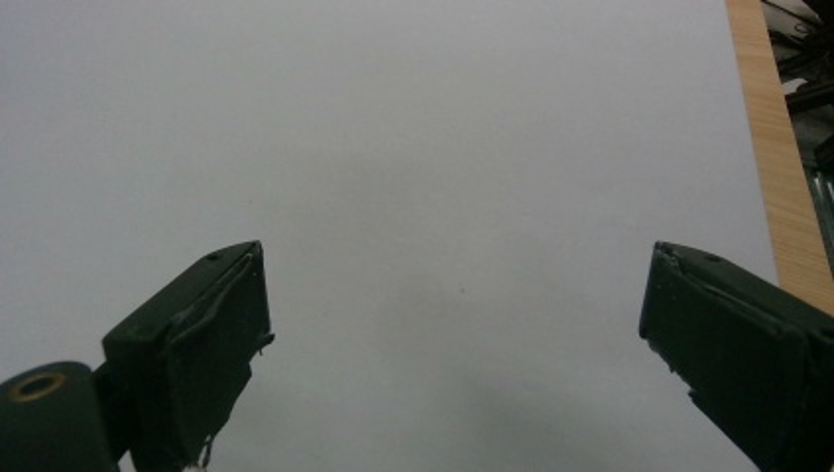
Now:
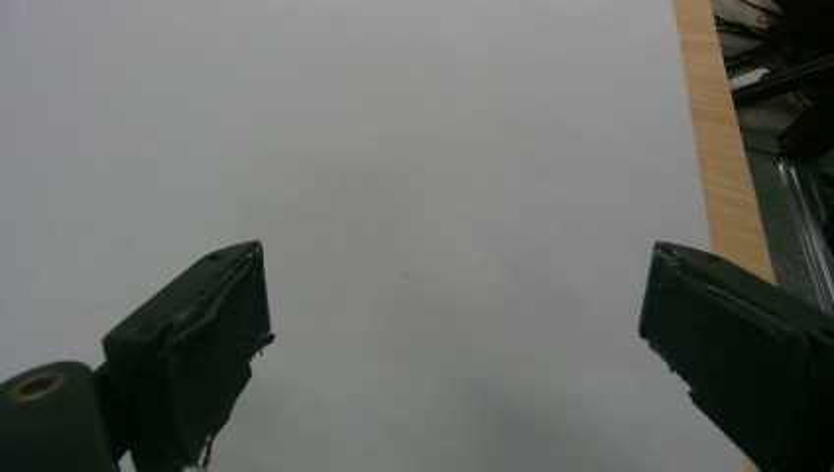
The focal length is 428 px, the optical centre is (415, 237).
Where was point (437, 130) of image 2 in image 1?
[492, 143]
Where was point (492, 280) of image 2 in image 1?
[552, 299]
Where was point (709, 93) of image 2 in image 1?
[765, 110]
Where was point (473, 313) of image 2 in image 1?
[533, 332]
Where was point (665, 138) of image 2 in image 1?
[725, 157]
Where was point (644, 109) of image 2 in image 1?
[701, 126]
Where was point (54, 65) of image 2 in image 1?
[116, 69]
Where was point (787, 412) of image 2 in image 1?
on the gripper
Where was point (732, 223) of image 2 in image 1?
[793, 246]
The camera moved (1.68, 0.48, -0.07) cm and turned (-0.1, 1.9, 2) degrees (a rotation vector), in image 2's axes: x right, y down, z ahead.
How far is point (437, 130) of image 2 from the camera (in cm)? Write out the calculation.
Match in image 1: (492, 143)
Lens distortion: small
Without the rotation = (492, 143) rotated by (0.1, -1.9, -2) degrees = (474, 140)
Parallax in x = 474 - 437 = 37 px
Pixels from centre = 474 - 415 = 59 px
Depth = (focal length * move right - pixels from centre * move ahead) / parallax = (428 * 1.68 - 59 * (-0.07)) / 37 = (719.04 - (-4.13)) / 37 = 723.17 / 37 = 19.5 cm
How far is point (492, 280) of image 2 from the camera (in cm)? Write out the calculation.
Match in image 1: (552, 299)
Lens distortion: small
Without the rotation = (552, 299) rotated by (0.1, -1.9, -2) degrees = (539, 293)
Parallax in x = 539 - 492 = 47 px
Pixels from centre = 539 - 415 = 124 px
Depth = (focal length * move right - pixels from centre * move ahead) / parallax = (428 * 1.68 - 124 * (-0.07)) / 47 = (719.04 - (-8.68)) / 47 = 727.72 / 47 = 15.5 cm
